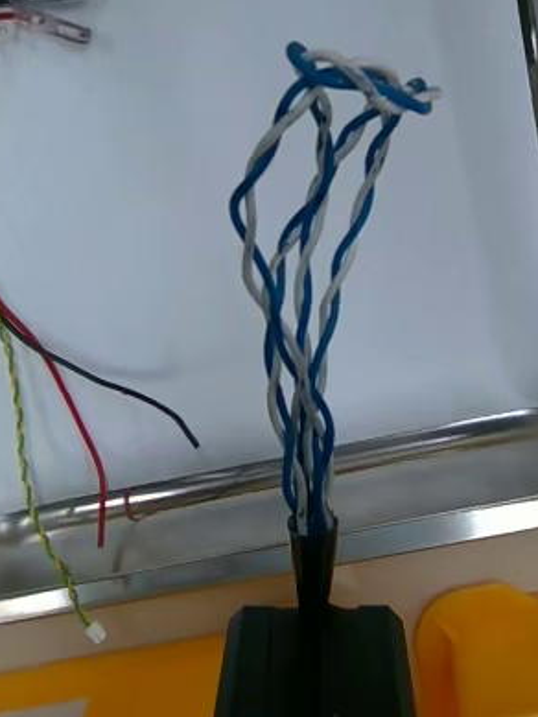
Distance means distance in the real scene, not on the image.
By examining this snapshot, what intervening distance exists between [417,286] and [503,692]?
4.89 inches

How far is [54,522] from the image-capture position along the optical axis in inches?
10.40

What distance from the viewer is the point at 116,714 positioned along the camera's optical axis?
10.01 inches

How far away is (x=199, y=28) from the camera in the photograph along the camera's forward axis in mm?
205

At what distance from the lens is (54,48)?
0.21 m

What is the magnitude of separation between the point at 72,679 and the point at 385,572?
121mm

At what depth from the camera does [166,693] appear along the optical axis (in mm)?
259

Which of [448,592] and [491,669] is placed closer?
[491,669]

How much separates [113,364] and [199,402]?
0.03 meters

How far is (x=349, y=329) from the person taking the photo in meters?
0.24

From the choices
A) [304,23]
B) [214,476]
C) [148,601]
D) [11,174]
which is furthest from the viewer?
[148,601]

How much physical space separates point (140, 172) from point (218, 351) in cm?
6.3

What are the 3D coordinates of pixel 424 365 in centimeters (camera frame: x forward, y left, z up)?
(24.1, -5.2, -0.2)

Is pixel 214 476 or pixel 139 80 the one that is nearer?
pixel 139 80

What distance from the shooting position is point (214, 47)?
20.7 centimetres

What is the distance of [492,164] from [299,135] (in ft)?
0.20

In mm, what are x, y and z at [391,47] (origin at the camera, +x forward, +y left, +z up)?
(204, -36, 92)

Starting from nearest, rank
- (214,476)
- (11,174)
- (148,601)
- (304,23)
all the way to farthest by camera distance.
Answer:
1. (304,23)
2. (11,174)
3. (214,476)
4. (148,601)

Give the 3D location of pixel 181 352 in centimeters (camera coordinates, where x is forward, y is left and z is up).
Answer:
(24.4, 2.9, 0.2)

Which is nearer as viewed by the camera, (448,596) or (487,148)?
(487,148)

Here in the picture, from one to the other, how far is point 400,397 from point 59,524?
125mm

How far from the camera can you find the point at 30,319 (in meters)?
0.24

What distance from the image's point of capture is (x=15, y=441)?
26.1cm
